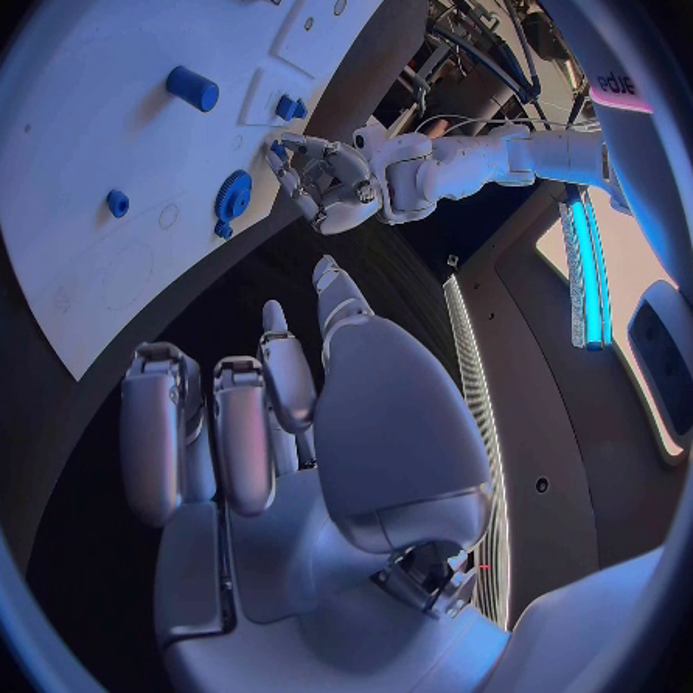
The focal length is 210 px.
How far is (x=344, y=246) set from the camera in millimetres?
1416

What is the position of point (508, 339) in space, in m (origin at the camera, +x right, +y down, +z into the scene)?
(1.810, -0.058, 1.941)

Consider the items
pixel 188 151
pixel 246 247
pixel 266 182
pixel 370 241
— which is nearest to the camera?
pixel 188 151

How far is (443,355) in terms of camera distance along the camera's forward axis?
2.032 m

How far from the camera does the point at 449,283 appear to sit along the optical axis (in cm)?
315.8

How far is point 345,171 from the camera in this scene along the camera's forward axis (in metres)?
0.222

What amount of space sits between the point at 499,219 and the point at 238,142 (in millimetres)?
3870

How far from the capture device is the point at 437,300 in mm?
2662

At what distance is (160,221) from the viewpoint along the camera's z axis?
5.38 inches

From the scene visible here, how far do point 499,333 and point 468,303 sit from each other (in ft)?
2.258

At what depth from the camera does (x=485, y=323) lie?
7.523ft

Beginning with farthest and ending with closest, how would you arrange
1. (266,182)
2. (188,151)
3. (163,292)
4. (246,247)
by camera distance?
(246,247), (266,182), (163,292), (188,151)

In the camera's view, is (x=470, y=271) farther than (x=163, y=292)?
Yes

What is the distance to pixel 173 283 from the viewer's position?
0.213 m

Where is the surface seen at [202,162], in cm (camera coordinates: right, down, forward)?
(-13.9, -14.7, 14.4)

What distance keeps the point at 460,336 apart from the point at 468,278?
85.3cm

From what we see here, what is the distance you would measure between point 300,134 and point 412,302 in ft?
5.947

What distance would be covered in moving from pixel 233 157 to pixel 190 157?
69mm

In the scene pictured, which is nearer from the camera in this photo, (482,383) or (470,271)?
(482,383)

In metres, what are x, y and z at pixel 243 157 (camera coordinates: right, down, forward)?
(-0.124, -0.188, 0.197)

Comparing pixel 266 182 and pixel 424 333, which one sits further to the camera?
pixel 424 333

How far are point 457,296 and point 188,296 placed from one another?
10.882 feet

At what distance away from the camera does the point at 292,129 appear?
24.7 centimetres
